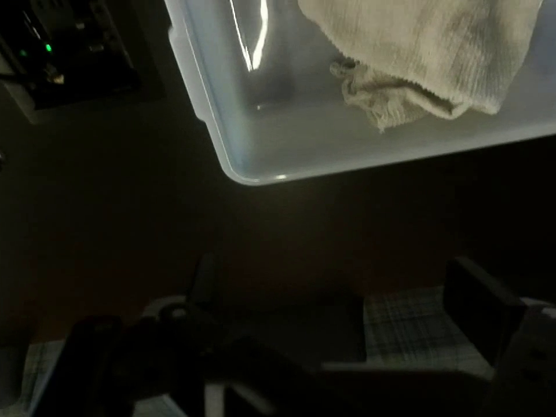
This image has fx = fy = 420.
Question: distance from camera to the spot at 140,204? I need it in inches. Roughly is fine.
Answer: Approximately 24 inches.

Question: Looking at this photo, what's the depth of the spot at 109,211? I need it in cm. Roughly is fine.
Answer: The depth is 61 centimetres.

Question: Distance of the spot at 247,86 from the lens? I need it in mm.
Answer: Depth: 463 millimetres.

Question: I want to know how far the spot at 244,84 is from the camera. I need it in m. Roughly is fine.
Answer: Around 0.46 metres.

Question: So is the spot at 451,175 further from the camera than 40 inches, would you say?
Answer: No.

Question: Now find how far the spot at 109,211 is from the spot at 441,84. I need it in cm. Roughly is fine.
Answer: Straight line: 47 centimetres.

